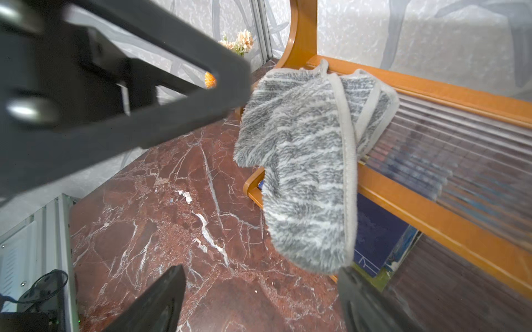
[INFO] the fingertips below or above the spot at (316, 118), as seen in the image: below
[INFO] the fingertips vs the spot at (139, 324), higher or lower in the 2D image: higher
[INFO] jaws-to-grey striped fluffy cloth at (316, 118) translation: 4.1 cm right / 5.6 cm up / 7.8 cm forward
